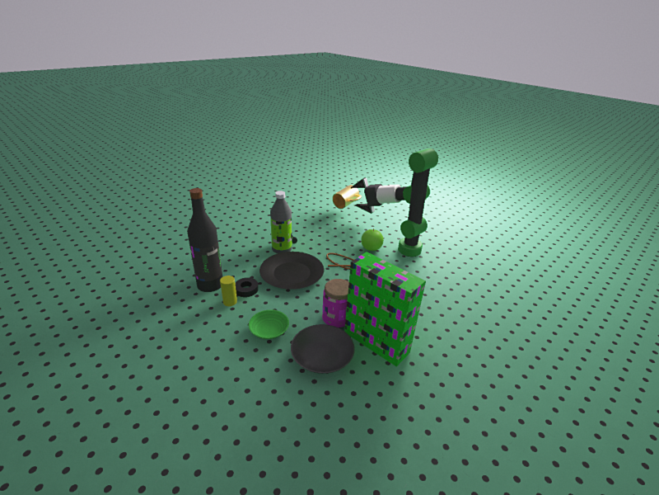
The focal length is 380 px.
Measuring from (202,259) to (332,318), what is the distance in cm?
38.9

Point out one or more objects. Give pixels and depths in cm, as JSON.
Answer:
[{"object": "plate", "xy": [292, 270], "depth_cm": 120.9}, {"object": "mug", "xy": [348, 195], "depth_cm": 145.9}, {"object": "box", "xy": [383, 307], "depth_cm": 85.9}, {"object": "bottle", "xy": [281, 224], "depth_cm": 123.1}]

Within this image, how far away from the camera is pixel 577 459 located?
73.8cm

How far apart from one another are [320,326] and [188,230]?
1.412 ft

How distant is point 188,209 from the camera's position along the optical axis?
5.007 feet

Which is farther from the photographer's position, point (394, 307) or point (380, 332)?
point (380, 332)

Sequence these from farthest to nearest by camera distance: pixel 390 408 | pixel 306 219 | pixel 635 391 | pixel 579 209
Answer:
1. pixel 579 209
2. pixel 306 219
3. pixel 635 391
4. pixel 390 408

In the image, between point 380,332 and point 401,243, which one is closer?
point 380,332

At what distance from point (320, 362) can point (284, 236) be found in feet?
1.587

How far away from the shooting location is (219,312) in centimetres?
104.0

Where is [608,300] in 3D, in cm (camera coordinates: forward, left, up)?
(115.4, -83.8, -16.0)

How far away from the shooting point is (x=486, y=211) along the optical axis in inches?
64.12

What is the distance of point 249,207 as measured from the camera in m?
1.567

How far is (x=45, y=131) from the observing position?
7.477ft

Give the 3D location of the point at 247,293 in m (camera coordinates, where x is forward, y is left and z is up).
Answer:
(1.090, 0.233, -0.130)

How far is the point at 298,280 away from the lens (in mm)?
1164

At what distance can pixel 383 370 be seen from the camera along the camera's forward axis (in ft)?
2.950

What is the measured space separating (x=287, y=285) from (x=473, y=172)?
4.410ft
